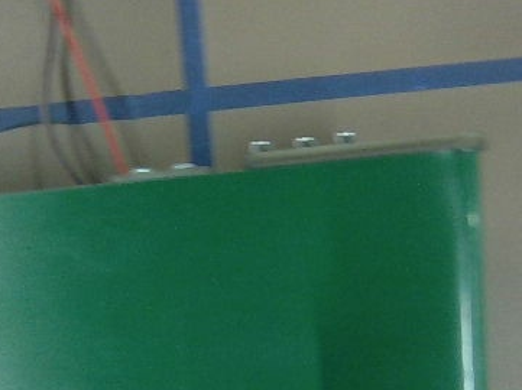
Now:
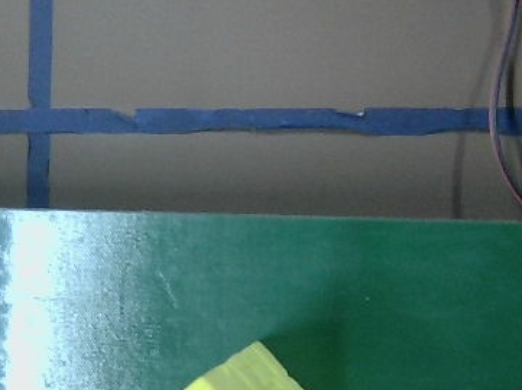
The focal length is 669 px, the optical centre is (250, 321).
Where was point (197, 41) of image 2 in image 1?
out of view
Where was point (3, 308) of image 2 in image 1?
out of view
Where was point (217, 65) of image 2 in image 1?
out of view
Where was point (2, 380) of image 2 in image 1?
out of view
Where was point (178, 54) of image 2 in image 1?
out of view
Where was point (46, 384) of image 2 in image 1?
out of view
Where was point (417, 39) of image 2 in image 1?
out of view
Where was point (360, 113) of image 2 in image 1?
out of view
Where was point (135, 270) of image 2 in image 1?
out of view
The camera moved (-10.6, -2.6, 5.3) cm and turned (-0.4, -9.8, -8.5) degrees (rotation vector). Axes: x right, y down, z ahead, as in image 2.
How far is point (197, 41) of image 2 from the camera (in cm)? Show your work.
In image 1: out of view, so can't triangulate
Depth by eye ≈ 25.9 cm
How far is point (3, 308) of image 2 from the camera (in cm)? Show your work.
In image 1: out of view, so can't triangulate
Depth by eye ≈ 20.6 cm
